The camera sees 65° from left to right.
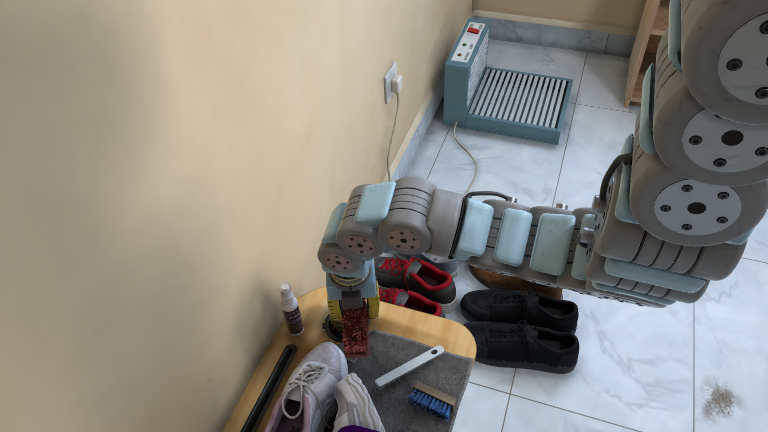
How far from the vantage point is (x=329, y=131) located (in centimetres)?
129.1

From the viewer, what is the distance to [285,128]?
1089 millimetres

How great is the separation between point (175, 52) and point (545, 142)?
1.503 metres

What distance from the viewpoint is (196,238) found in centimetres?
88.8

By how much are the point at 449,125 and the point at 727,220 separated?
5.554ft

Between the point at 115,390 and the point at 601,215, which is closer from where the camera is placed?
the point at 601,215

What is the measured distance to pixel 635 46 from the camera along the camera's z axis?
2216mm

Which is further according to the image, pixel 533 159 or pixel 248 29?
pixel 533 159

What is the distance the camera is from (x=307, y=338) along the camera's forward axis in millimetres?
1220

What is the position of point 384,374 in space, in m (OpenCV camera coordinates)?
(0.001, 0.305, 1.152)

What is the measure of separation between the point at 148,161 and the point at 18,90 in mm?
205

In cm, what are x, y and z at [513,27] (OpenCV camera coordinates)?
(52.9, -77.0, 244.6)

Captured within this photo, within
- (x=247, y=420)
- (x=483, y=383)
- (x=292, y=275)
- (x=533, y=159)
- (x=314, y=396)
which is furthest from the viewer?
(x=533, y=159)

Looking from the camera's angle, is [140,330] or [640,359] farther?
[640,359]

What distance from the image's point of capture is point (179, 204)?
0.830 meters

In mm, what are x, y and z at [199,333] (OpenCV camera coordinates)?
(-294, 187, 955)

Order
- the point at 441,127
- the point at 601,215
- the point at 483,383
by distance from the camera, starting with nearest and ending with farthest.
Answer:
the point at 601,215 → the point at 483,383 → the point at 441,127

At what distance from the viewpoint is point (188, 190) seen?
0.843m

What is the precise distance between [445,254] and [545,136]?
133.0cm

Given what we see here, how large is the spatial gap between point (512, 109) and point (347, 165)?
0.855 meters

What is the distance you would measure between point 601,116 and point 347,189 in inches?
43.62

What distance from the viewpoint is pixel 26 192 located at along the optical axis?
0.586 meters

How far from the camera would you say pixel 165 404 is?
90.5cm
